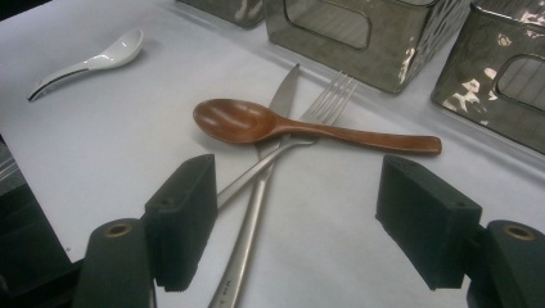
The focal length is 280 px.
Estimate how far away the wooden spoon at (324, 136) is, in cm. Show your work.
Real size ≈ 18.2 cm
Opposite edges: (193, 114), (437, 155)
Size in the image = √((437 − 193)² + (155 − 114)²) = 247 px
Distance = focal length × real size ÷ size in the image = 280 × 18.2 ÷ 247 = 20.6 cm
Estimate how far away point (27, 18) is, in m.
0.386
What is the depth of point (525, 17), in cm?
27.2
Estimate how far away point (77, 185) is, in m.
0.217
